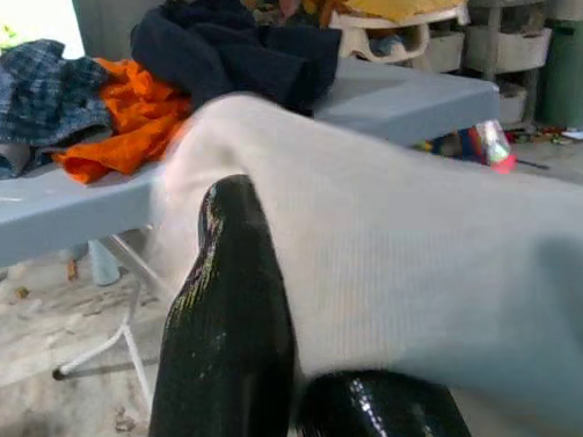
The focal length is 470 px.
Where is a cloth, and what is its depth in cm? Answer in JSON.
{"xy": [205, 45], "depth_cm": 43.9}
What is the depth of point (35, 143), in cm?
45.9
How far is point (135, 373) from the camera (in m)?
1.103
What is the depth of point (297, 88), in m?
0.464
